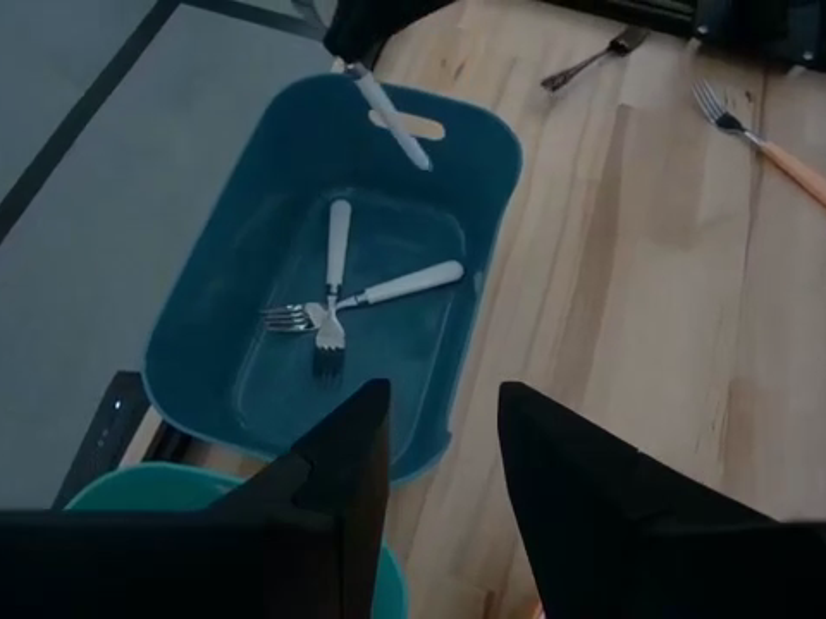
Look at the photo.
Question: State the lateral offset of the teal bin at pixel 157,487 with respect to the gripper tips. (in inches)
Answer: Maybe 5.9 in left.

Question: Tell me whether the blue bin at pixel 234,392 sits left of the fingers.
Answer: Yes.

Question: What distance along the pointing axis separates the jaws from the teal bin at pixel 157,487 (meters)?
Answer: Something like 0.162 m.

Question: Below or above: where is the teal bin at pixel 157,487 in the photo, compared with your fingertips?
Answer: The teal bin at pixel 157,487 appears below the fingertips in the photo.

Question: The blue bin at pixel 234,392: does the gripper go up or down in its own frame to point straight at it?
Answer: It's down in the gripper's frame.

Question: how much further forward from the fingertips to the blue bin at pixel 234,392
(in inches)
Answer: 11.0 in forward.

